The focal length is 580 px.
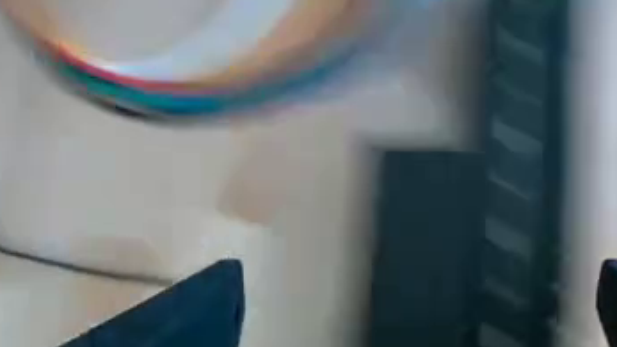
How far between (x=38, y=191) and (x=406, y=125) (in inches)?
8.40

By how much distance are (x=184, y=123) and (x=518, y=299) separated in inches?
8.06

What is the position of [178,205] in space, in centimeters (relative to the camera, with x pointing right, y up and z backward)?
(-7.0, -1.8, -32.3)

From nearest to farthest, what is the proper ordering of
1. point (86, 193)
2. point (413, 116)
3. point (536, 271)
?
point (536, 271) < point (413, 116) < point (86, 193)

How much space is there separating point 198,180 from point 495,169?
160 millimetres

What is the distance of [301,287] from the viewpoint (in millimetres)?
294

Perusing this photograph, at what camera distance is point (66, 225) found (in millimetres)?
335

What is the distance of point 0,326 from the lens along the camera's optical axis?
0.33 m

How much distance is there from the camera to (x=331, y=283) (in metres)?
0.29

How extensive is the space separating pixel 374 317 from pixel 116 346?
0.731 ft

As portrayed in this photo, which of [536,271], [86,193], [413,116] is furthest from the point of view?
[86,193]

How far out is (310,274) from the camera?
295 millimetres

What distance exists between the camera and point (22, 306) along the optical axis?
329mm

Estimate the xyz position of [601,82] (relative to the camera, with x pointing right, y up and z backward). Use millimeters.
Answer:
(154, 48, -287)

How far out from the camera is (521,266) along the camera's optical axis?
271 millimetres

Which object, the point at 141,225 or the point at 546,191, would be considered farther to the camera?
the point at 141,225

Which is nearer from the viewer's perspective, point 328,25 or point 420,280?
point 420,280

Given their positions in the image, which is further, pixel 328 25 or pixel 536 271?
pixel 328 25

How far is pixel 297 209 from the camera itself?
0.31m

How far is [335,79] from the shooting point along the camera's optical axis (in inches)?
12.66

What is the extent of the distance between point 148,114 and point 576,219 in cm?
24.2

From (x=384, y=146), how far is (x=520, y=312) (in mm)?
108

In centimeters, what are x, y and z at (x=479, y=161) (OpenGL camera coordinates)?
(8.9, 0.6, -29.0)
